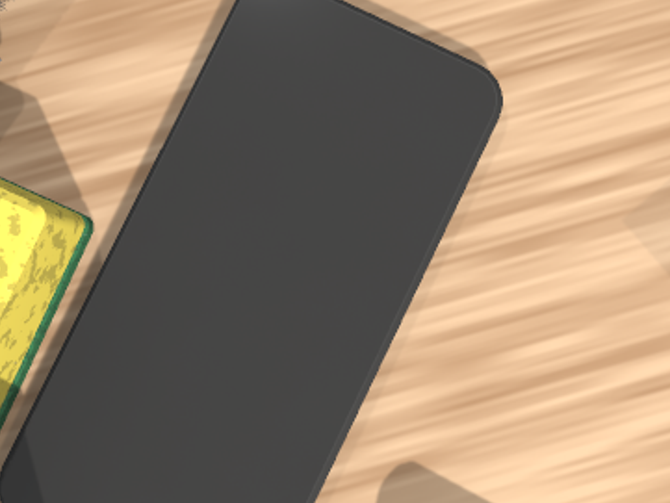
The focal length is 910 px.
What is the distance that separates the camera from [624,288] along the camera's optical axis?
23.4 centimetres

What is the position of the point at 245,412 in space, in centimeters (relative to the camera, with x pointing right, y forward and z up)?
(-2.2, 23.4, -4.1)

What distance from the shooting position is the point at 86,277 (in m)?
0.25

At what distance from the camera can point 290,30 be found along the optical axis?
23.7 cm

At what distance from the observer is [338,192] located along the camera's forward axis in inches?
9.22

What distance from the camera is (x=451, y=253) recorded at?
0.24 metres

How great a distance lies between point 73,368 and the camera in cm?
23.8

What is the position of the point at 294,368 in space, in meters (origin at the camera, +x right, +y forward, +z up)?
(-0.010, 0.233, -0.030)

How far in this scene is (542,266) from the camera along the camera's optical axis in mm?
237

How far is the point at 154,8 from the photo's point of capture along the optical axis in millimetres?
249

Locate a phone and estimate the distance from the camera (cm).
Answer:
(251, 297), 23.5 cm
